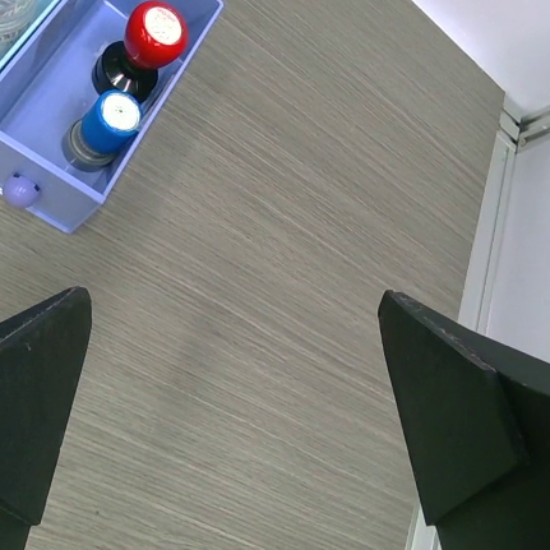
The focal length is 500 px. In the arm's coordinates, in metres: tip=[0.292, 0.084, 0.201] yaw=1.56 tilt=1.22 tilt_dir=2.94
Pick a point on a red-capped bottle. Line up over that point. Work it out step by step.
Red-capped bottle: at (156, 36)
Going straight down, the gripper lands at: (97, 351)
Error right in the picture ≈ -0.001 m
Error up in the picture ≈ 0.170 m
Picture right, in the arm's axes = (cos(yaw), sin(yaw)) = (cos(1.56), sin(1.56)) = (0.011, 1.000)
Picture up, in the arm's axes = (-sin(yaw), cos(yaw)) = (-1.000, 0.011)
Move = error right * picture right + error up * picture up = -0.001 * (0.011, 1.000) + 0.170 * (-1.000, 0.011) = (-0.170, 0.001) m
Goal = tip + move = (0.292, 0.084) + (-0.170, 0.001) = (0.122, 0.085) m
Length of the move = sqrt((-0.170)^2 + 0.001^2) = 0.170 m
Lined up to begin with (within 0.02 m)? 0.170 >= 0.02, so no
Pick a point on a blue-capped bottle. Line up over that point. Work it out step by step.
Blue-capped bottle: at (100, 135)
Going straight down, the gripper lands at: (97, 351)
Error right in the picture ≈ -0.022 m
Error up in the picture ≈ 0.113 m
Picture right, in the arm's axes = (cos(yaw), sin(yaw)) = (cos(1.56), sin(1.56)) = (0.011, 1.000)
Picture up, in the arm's axes = (-sin(yaw), cos(yaw)) = (-1.000, 0.011)
Move = error right * picture right + error up * picture up = -0.022 * (0.011, 1.000) + 0.113 * (-1.000, 0.011) = (-0.113, -0.021) m
Goal = tip + move = (0.292, 0.084) + (-0.113, -0.021) = (0.179, 0.063) m
Length of the move = sqrt((-0.113)^2 + (-0.021)^2) = 0.115 m
Lined up to begin with (within 0.02 m)? 0.115 >= 0.02, so no
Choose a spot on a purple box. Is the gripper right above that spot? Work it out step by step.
Purple box: at (17, 123)
Going straight down, the gripper lands at: (97, 351)
Error right in the picture ≈ -0.064 m
Error up in the picture ≈ 0.136 m
Picture right, in the arm's axes = (cos(yaw), sin(yaw)) = (cos(1.56), sin(1.56)) = (0.011, 1.000)
Picture up, in the arm's axes = (-sin(yaw), cos(yaw)) = (-1.000, 0.011)
Move = error right * picture right + error up * picture up = -0.064 * (0.011, 1.000) + 0.136 * (-1.000, 0.011) = (-0.137, -0.063) m
Goal = tip + move = (0.292, 0.084) + (-0.137, -0.063) = (0.155, 0.021) m
Length of the move = sqrt((-0.137)^2 + (-0.063)^2) = 0.151 m
Lined up (within 0.02 m)? 0.151 >= 0.02, so no
